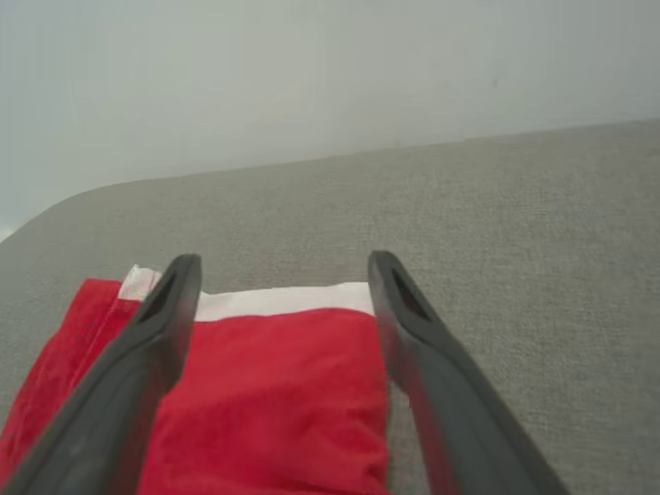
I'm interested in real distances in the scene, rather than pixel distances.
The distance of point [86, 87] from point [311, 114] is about 352 mm.
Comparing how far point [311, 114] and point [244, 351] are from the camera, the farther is point [311, 114].
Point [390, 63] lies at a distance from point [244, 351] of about 380 mm.
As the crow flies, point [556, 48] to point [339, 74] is 215 mm.
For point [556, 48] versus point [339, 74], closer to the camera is point [556, 48].
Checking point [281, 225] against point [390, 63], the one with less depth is point [281, 225].
